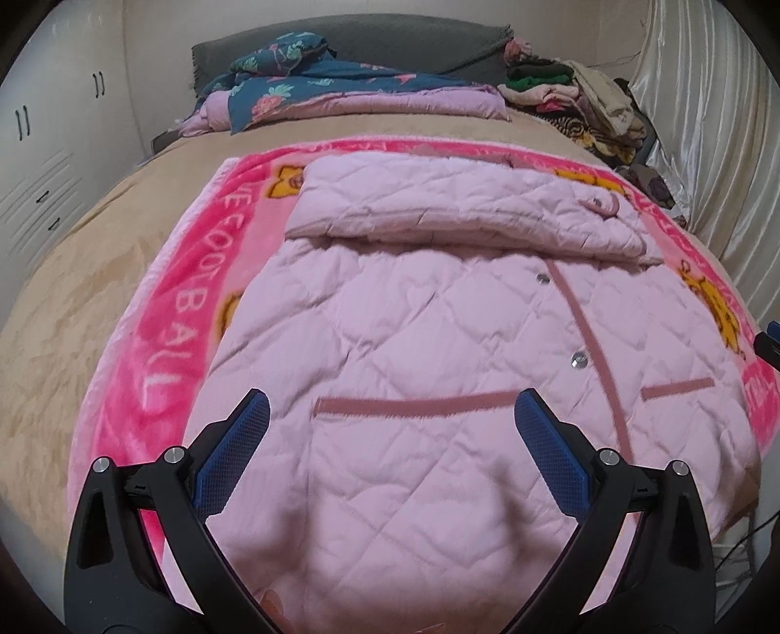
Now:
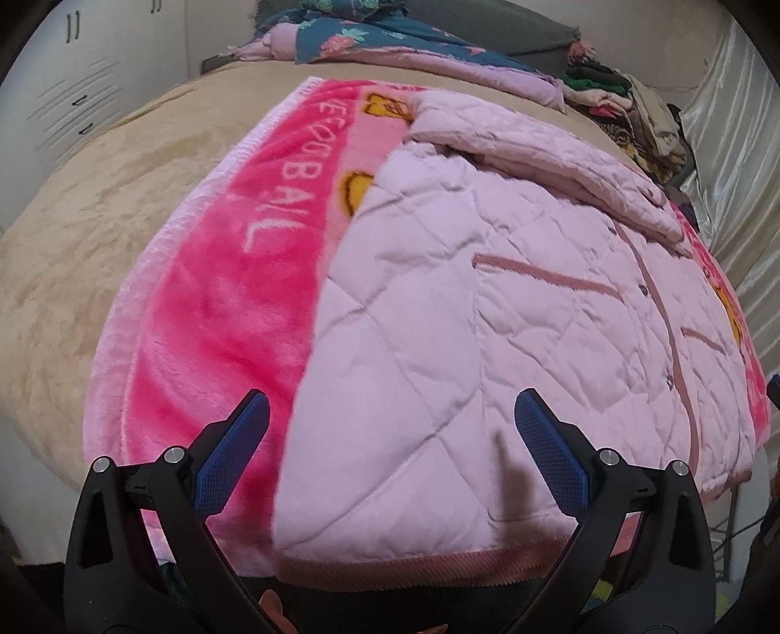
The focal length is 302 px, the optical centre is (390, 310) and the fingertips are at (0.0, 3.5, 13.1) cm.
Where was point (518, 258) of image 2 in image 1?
[370, 392]
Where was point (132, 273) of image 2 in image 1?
[78, 424]
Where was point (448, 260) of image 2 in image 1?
[281, 419]
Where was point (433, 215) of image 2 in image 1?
[273, 360]
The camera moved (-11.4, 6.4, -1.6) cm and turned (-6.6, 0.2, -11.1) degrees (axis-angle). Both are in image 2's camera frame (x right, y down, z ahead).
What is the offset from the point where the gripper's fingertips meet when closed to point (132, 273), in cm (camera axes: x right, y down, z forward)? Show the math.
Same point in image 1: (78, 424)
Lens distortion: too large to triangulate
Depth by eye ≈ 17.9 cm
Right of the camera ≈ -21.2 cm
Down from the camera ≈ -3.0 cm
From the fingertips = (right, down, depth) - fingertips = (-21.2, -3.0, 17.9) - (0.0, 3.5, 13.1) = (-21.2, -6.5, 4.8) cm
Would the fingertips close on that exact spot? no
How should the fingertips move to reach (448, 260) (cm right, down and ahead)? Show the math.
Same point in image 1: (281, 419)
Lens distortion: too large to triangulate
Depth by eye ≈ 18.4 cm
Right of the camera = (x - centre x) * depth / focal length = (448 - 390) * 18.4 / 302 = 3.5 cm
Down from the camera = (y - centre y) * depth / focal length = (260 - 310) * 18.4 / 302 = -3.0 cm
From the fingertips = (right, down, depth) - fingertips = (3.5, -3.0, 18.4) - (0.0, 3.5, 13.1) = (3.5, -6.5, 5.3) cm
Would the fingertips close on that exact spot? no
